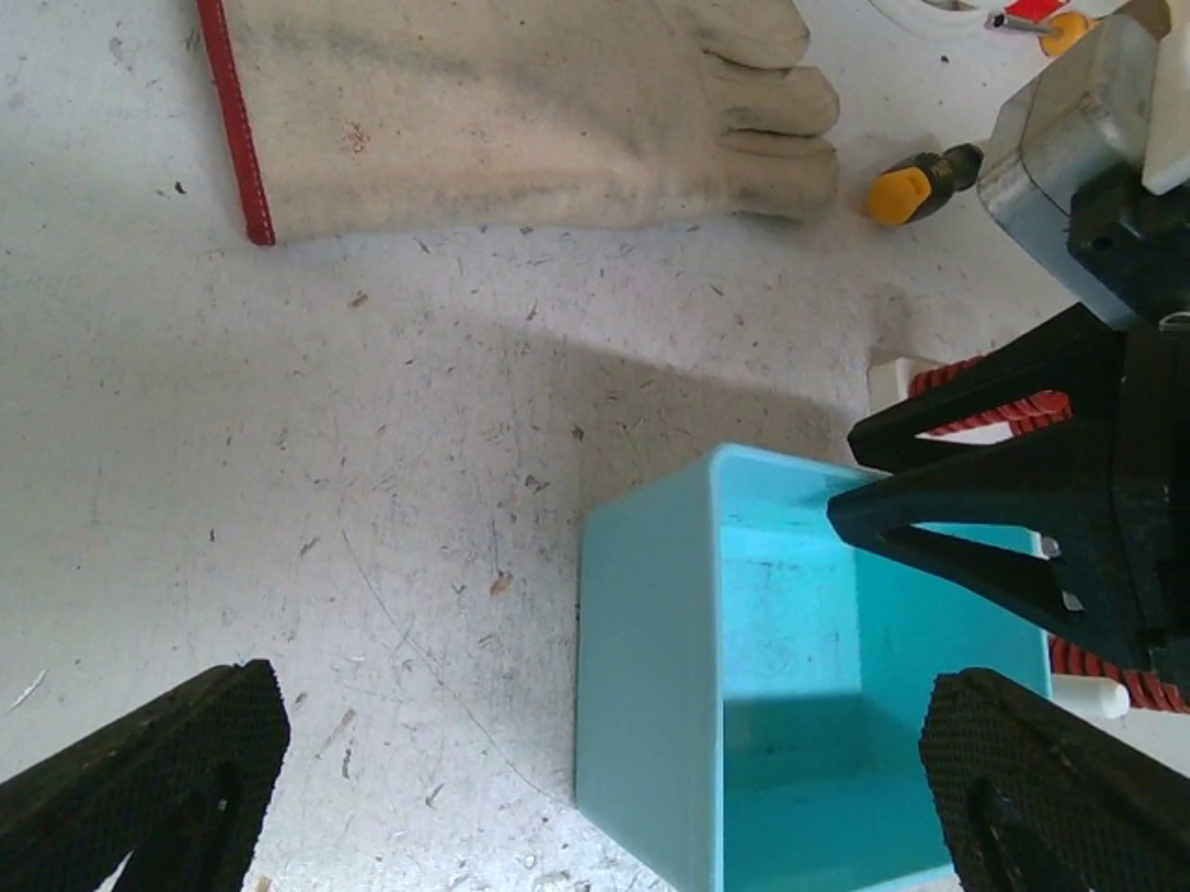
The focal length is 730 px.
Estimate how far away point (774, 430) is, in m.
0.29
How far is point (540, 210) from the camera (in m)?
0.23
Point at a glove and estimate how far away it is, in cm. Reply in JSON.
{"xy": [378, 112], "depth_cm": 20.2}
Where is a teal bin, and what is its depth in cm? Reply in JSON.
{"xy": [763, 658], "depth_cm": 25.5}
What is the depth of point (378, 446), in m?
0.20
